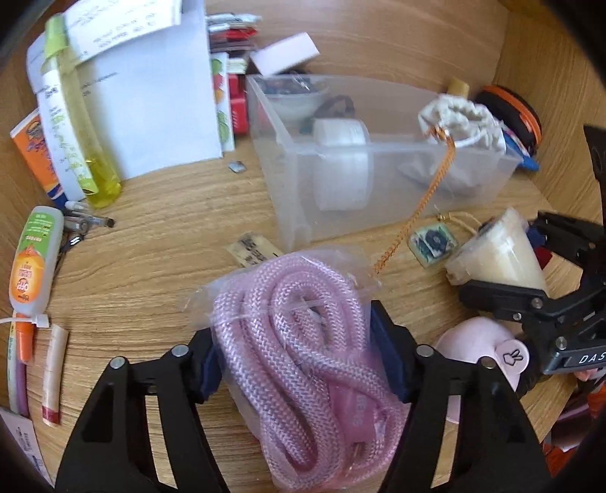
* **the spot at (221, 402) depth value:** 9.6 cm
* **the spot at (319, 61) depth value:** 25.8 cm
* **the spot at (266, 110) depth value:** 11.6 cm
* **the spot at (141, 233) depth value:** 15.6 cm
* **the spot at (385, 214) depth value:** 16.0 cm
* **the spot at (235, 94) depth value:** 19.1 cm
